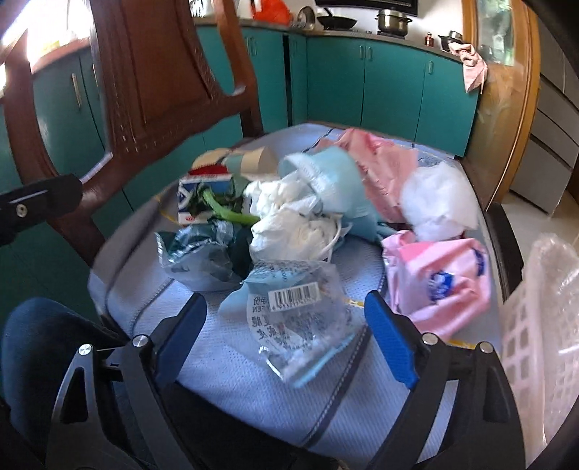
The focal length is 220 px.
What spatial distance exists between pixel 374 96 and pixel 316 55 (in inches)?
20.32

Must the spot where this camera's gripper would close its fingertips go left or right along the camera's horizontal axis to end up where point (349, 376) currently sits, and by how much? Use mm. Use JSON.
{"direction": "right", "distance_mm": 38}

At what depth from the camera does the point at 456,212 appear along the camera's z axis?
124mm

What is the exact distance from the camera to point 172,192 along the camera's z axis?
0.840ft

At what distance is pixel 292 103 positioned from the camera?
48.48 inches

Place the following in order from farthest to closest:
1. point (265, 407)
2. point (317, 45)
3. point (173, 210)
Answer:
1. point (317, 45)
2. point (173, 210)
3. point (265, 407)

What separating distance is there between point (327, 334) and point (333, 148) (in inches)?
5.82

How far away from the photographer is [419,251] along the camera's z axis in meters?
0.12

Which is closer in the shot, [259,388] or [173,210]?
[259,388]

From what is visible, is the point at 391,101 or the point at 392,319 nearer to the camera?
the point at 392,319

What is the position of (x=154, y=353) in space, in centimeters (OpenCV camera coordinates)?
(-4.7, 4.2, 6.0)

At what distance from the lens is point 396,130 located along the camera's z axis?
4.472 feet

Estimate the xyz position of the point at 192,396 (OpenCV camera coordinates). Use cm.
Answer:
(-6.6, 11.3, 11.5)

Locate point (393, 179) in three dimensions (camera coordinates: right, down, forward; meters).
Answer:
(0.108, -0.056, 0.204)

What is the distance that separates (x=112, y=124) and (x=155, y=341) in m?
0.23

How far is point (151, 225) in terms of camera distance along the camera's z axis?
23.2cm

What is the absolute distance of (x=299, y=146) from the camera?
0.35 meters

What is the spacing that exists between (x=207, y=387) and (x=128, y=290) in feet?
0.41

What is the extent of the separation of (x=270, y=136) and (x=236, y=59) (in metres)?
0.17

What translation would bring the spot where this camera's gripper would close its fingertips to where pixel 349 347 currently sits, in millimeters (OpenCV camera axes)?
(40, 38, 2)

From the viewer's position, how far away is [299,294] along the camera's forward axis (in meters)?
0.11

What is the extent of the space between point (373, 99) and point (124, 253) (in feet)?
5.44

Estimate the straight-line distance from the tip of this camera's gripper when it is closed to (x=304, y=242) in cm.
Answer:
4.0

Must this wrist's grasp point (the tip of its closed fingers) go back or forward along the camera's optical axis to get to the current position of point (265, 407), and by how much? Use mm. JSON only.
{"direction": "back", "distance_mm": 22}

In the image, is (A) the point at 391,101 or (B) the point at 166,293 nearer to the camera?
(B) the point at 166,293

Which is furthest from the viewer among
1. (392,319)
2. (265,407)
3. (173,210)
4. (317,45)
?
(317,45)

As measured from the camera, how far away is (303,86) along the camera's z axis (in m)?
1.31
